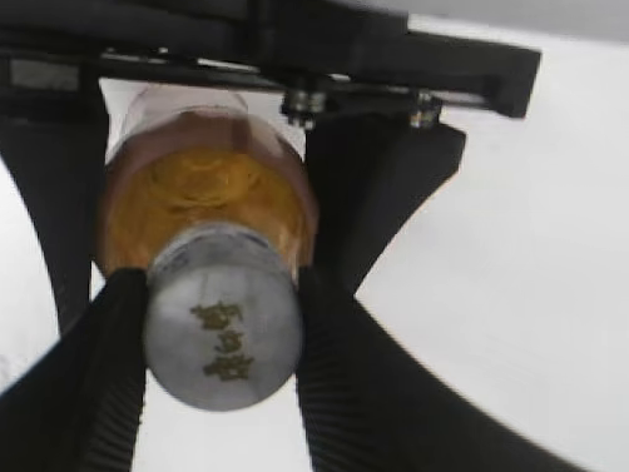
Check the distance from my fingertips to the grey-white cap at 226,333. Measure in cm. 1.4 centimeters
